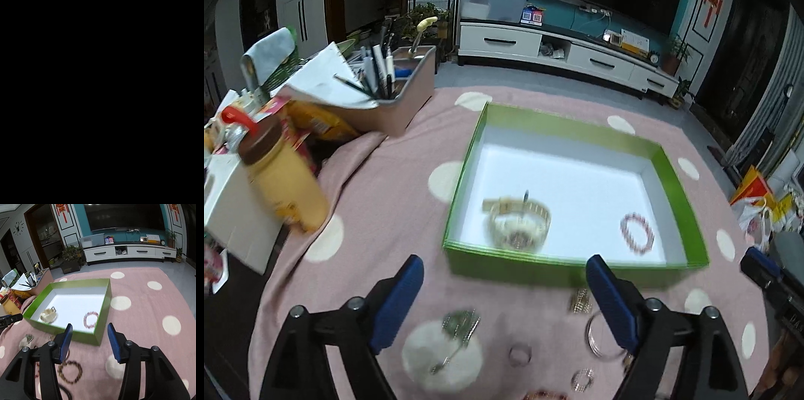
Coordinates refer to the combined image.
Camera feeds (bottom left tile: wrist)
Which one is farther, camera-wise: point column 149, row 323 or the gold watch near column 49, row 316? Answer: The gold watch near column 49, row 316.
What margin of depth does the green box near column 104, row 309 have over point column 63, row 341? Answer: 15.6 cm.
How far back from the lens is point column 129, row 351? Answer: 6.8 cm.
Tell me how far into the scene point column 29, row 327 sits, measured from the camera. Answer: 29.7 cm.
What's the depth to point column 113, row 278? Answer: 44.5 cm.
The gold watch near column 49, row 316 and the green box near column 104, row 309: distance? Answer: 19.2 cm.
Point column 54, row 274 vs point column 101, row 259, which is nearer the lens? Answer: Point column 101, row 259.
